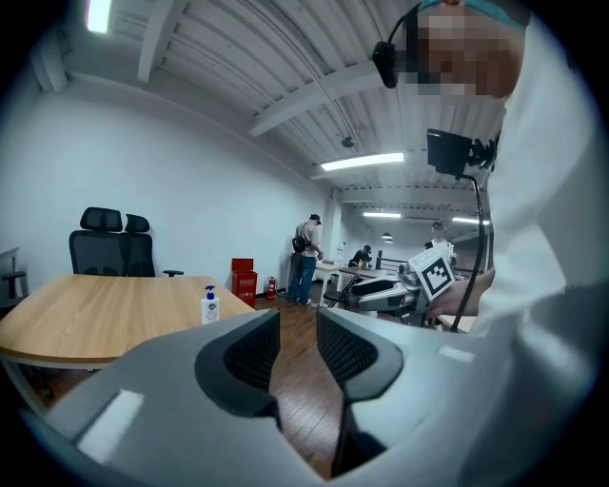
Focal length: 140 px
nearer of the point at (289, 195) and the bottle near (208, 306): The bottle near (208, 306).
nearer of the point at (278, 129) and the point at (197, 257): The point at (197, 257).
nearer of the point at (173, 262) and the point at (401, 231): The point at (173, 262).
